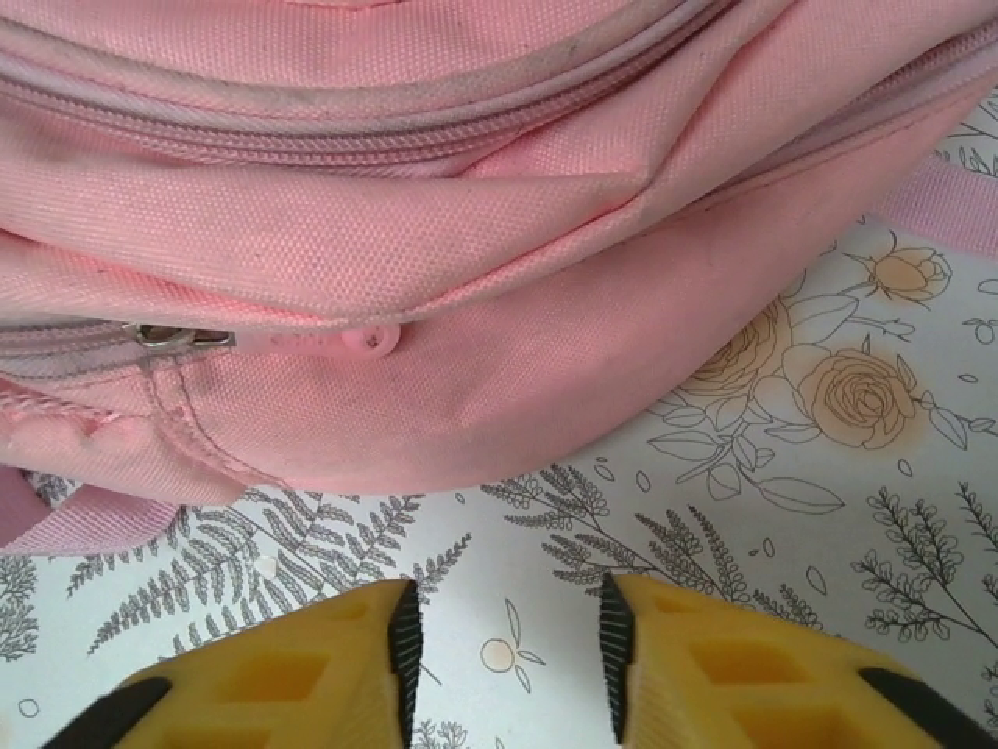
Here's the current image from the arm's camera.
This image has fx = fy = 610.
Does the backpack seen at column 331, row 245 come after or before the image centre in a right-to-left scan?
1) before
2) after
2)
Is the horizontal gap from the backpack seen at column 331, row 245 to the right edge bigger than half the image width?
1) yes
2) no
1)
